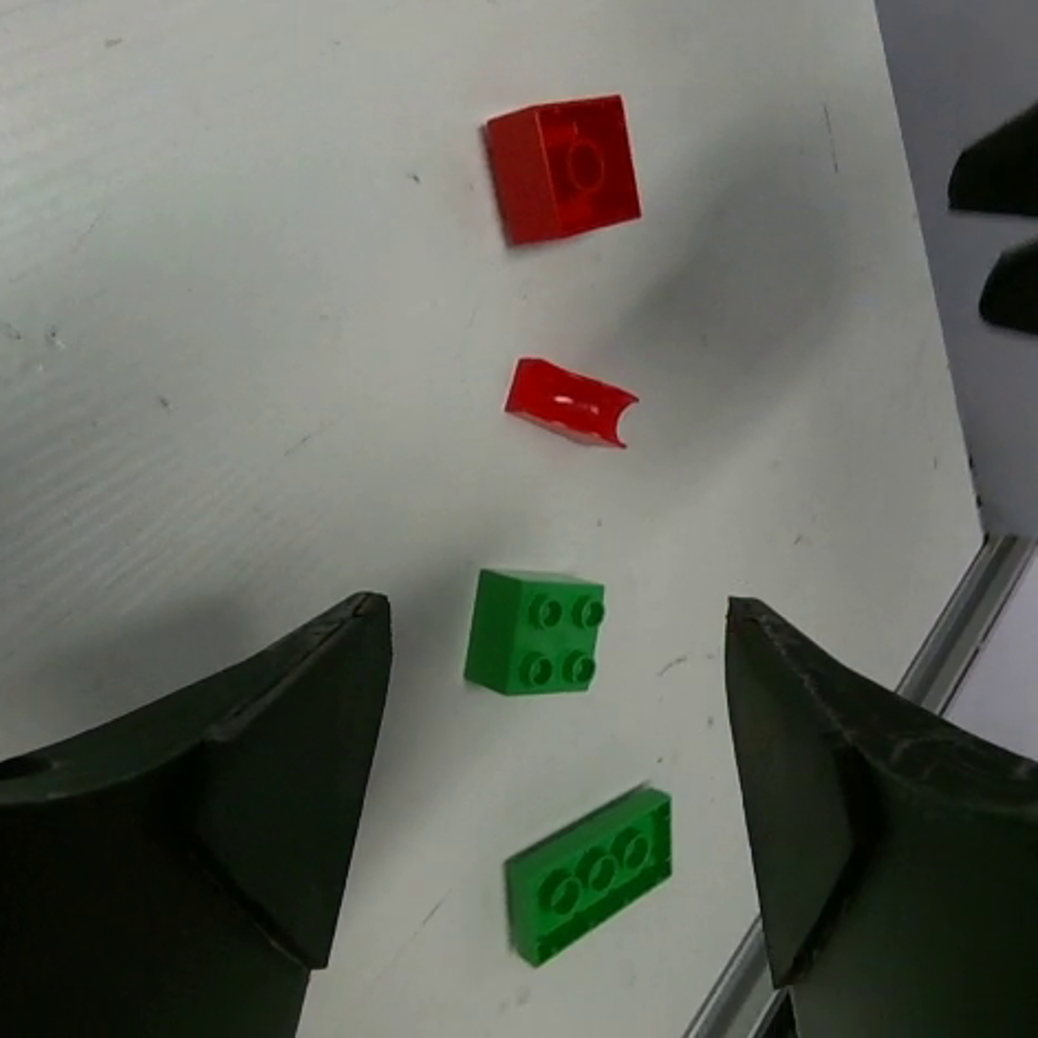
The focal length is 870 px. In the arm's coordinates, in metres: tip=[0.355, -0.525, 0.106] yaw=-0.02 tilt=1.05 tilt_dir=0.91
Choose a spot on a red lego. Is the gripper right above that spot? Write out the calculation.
Red lego: at (560, 157)
Going straight down, the gripper lands at: (314, 560)
Gap right in the image ≈ 0.058 m
Gap up in the image ≈ 0.099 m
Image right, in the arm's axes = (cos(yaw), sin(yaw)) = (cos(-0.02), sin(-0.02)) = (1.000, -0.020)
Image up, in the arm's axes = (-sin(yaw), cos(yaw)) = (0.020, 1.000)
Move = gap right * image right + gap up * image up = 0.058 * (1.000, -0.020) + 0.099 * (0.020, 1.000) = (0.060, 0.098) m
New position = tip + move = (0.355, -0.525) + (0.060, 0.098) = (0.415, -0.427) m
Distance to move = sqrt(0.060^2 + 0.098^2) = 0.115 m
Lined up (within 0.02 m)? 0.115 >= 0.02, so no
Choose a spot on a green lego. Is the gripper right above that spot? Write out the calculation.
Green lego: at (593, 867)
Going straight down, the gripper lands at: (314, 560)
Gap right in the image ≈ 0.087 m
Gap up in the image ≈ -0.108 m
Image right, in the arm's axes = (cos(yaw), sin(yaw)) = (cos(-0.02), sin(-0.02)) = (1.000, -0.020)
Image up, in the arm's axes = (-sin(yaw), cos(yaw)) = (0.020, 1.000)
Move = gap right * image right + gap up * image up = 0.087 * (1.000, -0.020) + (-0.108) * (0.020, 1.000) = (0.085, -0.110) m
New position = tip + move = (0.355, -0.525) + (0.085, -0.110) = (0.440, -0.635) m
Distance to move = sqrt(0.085^2 + (-0.110)^2) = 0.139 m
Lined up (within 0.02 m)? 0.139 >= 0.02, so no
